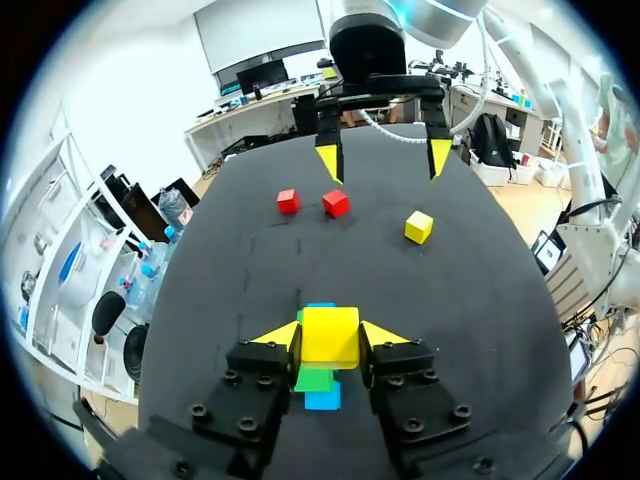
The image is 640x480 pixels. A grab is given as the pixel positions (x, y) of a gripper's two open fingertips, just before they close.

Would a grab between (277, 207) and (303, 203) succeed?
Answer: Yes

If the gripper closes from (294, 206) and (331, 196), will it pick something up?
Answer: No

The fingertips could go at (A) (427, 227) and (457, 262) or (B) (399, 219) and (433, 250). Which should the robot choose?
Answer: B

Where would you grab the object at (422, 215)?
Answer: [[403, 216], [432, 250]]

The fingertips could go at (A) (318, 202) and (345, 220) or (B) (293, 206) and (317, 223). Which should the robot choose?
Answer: A

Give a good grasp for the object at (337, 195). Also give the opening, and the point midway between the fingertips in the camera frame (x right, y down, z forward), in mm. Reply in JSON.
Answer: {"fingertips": [[319, 213], [349, 199]], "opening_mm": 60, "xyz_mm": [9, -66, 357]}

